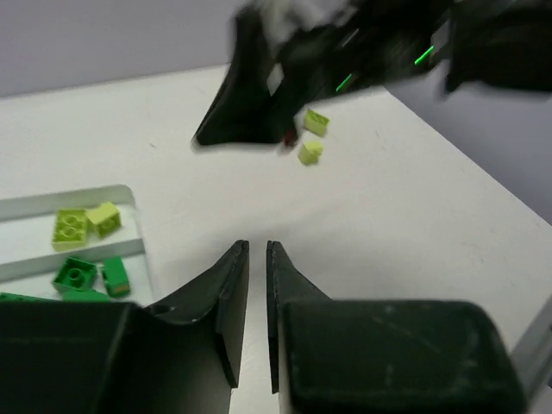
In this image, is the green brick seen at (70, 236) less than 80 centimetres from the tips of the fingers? yep
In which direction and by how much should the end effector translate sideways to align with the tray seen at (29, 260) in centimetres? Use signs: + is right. -24.7
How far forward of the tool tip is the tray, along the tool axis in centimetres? 9.8
